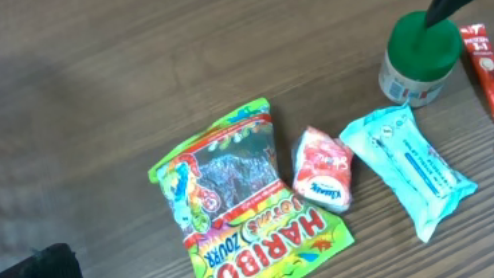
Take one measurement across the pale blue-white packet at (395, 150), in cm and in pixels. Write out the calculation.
Real size ≈ 11.6 cm
Edge pixels: (366, 116), (449, 213)
Size in the image = sqrt((449 - 366)^2 + (213 - 116)^2) = 128 px
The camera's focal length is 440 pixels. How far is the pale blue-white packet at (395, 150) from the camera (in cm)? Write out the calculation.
Depth = focal length * real size / size in the image = 440 * 11.6 / 128 = 39.9 cm
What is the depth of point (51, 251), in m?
0.087
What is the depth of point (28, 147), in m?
0.459
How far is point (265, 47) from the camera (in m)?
0.505
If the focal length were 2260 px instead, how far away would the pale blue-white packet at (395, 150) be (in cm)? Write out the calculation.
Depth = focal length * real size / size in the image = 2260 * 11.6 / 128 = 204.8 cm
